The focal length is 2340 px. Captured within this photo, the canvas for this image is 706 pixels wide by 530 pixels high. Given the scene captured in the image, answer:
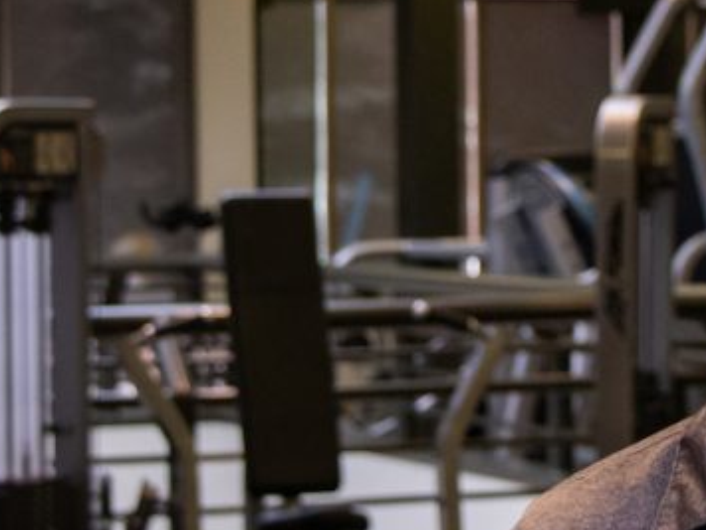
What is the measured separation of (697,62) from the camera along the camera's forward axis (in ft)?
25.6

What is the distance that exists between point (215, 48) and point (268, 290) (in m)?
9.47

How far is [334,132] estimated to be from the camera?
14.2 m

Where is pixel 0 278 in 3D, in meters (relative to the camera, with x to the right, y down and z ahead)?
(-0.57, 0.02, 3.83)

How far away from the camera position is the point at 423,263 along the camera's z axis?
11.9m

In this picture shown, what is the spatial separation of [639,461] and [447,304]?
384 cm

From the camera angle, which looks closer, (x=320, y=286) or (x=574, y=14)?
(x=320, y=286)

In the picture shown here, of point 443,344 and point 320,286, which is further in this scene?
point 443,344

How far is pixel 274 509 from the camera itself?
4.16 metres

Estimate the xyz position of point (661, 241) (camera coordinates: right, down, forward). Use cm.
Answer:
(57, -4, 431)

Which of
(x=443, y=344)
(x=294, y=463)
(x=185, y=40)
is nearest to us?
(x=294, y=463)

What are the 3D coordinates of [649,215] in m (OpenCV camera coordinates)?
(0.55, -0.09, 4.31)

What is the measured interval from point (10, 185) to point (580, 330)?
3219mm

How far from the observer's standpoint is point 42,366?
12.8 ft

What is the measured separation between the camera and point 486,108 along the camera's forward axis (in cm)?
1454

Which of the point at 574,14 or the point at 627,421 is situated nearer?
the point at 627,421

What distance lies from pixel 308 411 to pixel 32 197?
681 millimetres

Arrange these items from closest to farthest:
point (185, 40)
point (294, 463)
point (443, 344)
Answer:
point (294, 463) → point (443, 344) → point (185, 40)

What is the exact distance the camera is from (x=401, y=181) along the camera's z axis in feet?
38.1

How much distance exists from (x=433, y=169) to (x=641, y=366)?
23.5ft

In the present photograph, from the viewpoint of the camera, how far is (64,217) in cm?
388

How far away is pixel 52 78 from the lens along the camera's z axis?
44.7ft

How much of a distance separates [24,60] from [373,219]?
2.42 metres
